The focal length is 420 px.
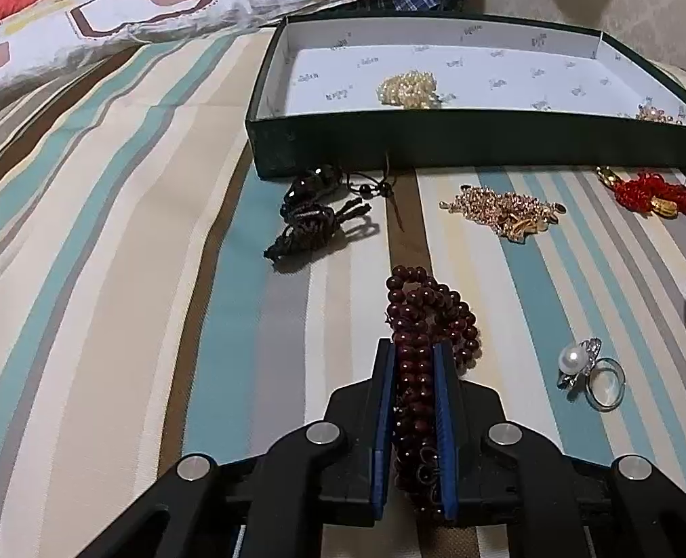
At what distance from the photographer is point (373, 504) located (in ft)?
0.216

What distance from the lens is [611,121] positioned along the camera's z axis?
0.187 meters

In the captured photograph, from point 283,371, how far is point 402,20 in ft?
1.081

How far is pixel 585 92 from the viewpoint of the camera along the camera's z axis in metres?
0.282

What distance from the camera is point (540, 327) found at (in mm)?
144

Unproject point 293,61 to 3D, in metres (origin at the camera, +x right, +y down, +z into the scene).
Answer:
(-0.048, -0.183, 0.322)

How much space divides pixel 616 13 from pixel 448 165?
858 millimetres

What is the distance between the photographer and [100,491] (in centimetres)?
11.0

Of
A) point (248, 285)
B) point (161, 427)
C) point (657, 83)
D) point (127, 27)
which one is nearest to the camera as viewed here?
point (161, 427)

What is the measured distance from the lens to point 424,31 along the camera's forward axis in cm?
33.2

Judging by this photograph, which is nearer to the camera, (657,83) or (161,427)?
(161,427)

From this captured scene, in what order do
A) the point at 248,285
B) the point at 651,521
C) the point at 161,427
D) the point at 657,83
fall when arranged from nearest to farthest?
the point at 651,521 < the point at 161,427 < the point at 248,285 < the point at 657,83

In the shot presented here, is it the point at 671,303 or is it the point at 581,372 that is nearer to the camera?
the point at 581,372

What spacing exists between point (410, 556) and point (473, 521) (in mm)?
47

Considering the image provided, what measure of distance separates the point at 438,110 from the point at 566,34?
0.282 meters

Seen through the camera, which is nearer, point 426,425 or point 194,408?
point 426,425

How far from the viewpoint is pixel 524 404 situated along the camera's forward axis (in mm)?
125

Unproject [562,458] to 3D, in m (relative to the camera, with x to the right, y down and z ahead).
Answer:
(0.040, 0.035, 0.066)

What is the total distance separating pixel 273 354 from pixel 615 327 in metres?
0.132

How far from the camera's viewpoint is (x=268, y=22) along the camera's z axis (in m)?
0.610

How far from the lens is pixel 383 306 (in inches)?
6.11

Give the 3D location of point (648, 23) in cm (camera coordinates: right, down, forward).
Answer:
(63.8, -55.6, 59.3)

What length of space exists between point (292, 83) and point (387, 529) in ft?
0.958
